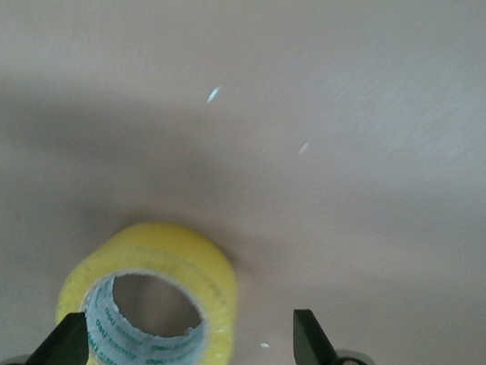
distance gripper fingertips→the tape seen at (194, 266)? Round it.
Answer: 3 cm.
